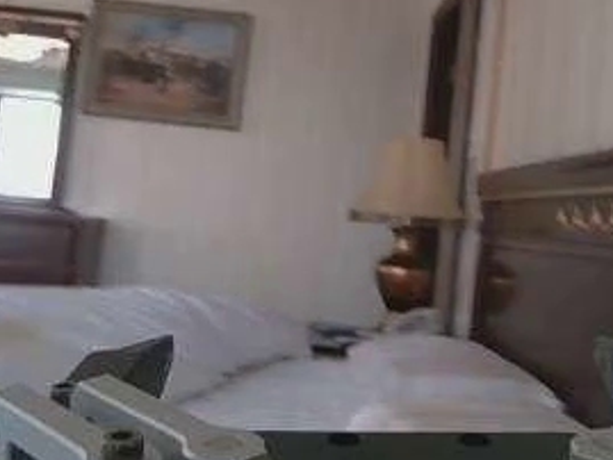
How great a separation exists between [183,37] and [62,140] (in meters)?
0.78

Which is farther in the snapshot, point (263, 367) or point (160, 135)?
point (160, 135)

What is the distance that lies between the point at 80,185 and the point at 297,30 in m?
1.33

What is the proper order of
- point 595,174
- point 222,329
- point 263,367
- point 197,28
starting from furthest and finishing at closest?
point 197,28
point 263,367
point 222,329
point 595,174

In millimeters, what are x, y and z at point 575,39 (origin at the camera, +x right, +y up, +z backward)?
(677, 479, -2186)

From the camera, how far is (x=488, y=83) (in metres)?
3.09

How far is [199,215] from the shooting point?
14.742 ft

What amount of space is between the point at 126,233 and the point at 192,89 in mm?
784

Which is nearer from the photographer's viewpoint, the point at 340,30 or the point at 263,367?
the point at 263,367

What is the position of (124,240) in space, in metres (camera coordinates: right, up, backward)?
(-0.895, -0.044, -4.480)

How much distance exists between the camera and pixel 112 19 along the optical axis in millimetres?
4444

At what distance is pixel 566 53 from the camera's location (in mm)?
2242

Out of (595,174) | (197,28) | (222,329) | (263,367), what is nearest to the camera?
(595,174)

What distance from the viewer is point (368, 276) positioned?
4.51 metres

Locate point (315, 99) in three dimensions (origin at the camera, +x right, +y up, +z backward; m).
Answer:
(0.049, 0.669, -4.505)

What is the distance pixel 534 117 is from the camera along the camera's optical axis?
8.150 ft

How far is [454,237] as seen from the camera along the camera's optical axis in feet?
11.22

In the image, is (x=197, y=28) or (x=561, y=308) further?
(x=197, y=28)

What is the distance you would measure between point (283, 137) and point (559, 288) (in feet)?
8.65

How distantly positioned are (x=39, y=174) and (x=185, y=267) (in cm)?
85.1

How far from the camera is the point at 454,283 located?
11.111 ft

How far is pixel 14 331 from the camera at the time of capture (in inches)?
56.51

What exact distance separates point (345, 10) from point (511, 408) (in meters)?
3.21
